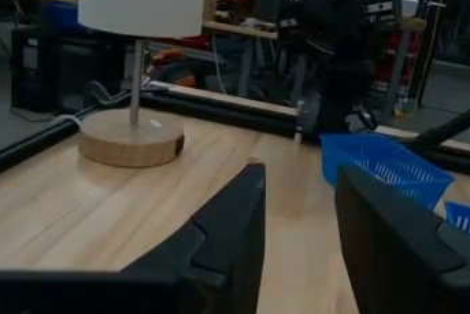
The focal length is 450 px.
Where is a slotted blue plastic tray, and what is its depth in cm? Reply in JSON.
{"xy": [367, 151], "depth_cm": 65.7}
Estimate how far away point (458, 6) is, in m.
4.781
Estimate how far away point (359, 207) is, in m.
0.086
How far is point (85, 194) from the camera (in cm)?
48.2
